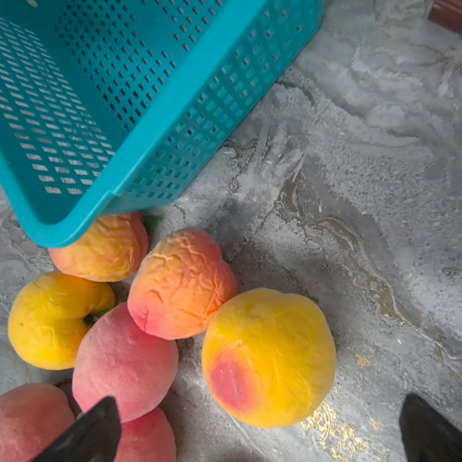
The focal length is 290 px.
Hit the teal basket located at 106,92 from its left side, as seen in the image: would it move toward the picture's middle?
yes
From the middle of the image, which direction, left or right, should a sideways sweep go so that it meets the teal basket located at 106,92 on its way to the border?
left
